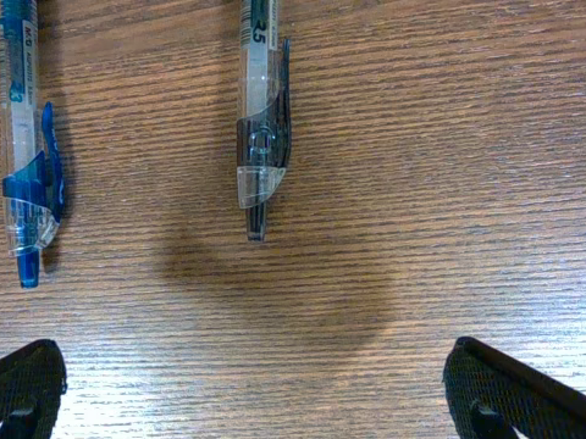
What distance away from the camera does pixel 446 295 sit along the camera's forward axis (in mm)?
115

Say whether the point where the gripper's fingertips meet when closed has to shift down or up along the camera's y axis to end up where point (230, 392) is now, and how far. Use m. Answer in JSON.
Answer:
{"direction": "down", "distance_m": 0.019}

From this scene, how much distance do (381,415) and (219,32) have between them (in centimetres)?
12.1

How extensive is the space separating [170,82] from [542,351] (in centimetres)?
13.1

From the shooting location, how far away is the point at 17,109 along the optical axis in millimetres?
108

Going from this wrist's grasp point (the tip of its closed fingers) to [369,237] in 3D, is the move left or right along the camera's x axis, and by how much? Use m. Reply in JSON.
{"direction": "right", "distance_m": 0.030}

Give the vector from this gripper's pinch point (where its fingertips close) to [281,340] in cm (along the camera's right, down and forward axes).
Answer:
(0.5, 0.2, 2.3)

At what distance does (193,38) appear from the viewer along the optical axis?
113 millimetres

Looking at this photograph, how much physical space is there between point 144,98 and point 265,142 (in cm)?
4.1

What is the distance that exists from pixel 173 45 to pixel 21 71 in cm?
4.5

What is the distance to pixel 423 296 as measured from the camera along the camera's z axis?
11.5 centimetres

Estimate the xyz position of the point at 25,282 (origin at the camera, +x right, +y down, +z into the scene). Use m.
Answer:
(-0.080, 0.019, 0.112)

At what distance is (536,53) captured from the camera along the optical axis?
0.110 meters

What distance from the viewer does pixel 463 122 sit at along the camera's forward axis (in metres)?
0.112

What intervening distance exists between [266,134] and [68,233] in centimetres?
7.0

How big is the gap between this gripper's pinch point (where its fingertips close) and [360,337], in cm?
3.5

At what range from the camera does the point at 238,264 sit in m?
0.117

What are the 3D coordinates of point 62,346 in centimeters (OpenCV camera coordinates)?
(-7.4, 4.1, 12.1)

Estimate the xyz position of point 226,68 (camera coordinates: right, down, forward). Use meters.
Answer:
(-0.019, -0.044, 0.114)

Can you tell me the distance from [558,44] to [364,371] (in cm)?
10.4

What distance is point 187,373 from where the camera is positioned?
120mm

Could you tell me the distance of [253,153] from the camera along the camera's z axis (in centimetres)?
10.5
